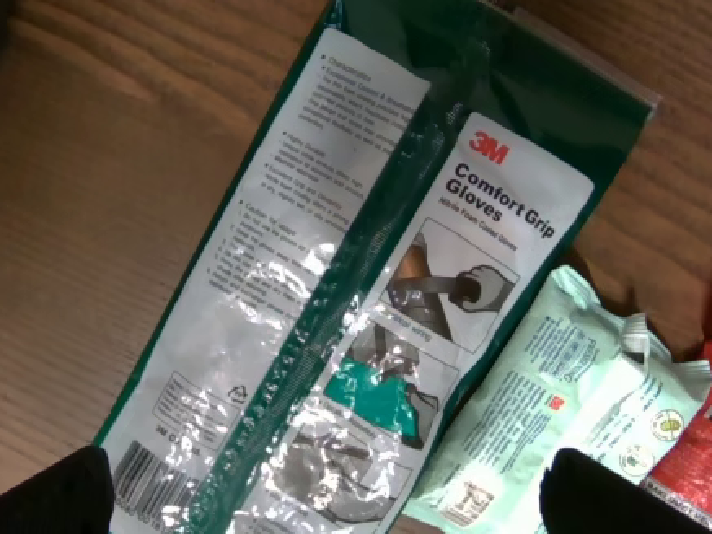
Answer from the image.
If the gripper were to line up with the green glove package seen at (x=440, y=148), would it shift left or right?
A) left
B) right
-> B
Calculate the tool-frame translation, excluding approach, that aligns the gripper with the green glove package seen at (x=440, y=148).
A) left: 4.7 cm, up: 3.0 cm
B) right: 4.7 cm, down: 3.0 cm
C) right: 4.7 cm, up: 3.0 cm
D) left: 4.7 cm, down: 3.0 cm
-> C
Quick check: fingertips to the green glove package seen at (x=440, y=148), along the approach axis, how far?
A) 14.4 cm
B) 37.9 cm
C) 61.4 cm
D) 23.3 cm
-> A
